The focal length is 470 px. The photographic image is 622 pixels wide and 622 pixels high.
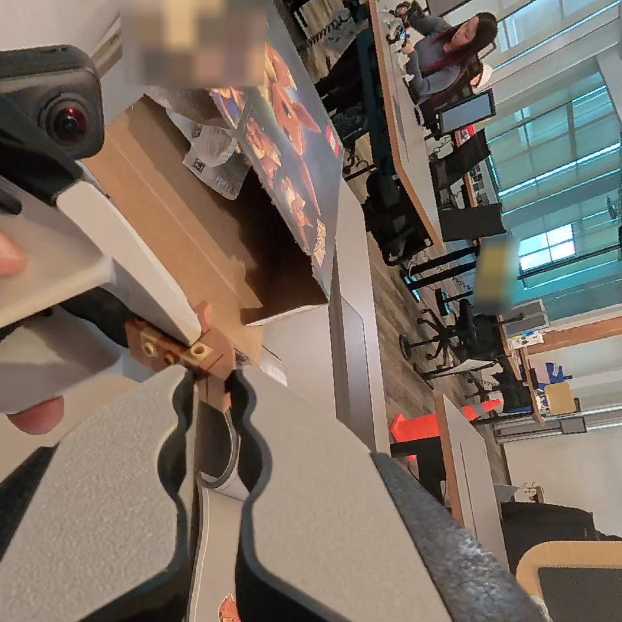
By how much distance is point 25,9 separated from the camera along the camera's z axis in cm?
33.3

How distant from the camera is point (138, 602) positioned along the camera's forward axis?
0.056m

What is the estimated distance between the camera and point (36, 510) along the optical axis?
0.218 feet

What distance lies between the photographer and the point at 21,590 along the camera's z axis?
0.175 ft

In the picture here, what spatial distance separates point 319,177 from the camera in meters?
0.547

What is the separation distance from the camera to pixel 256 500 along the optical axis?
3.06 inches

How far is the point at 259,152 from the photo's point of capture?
16.25 inches
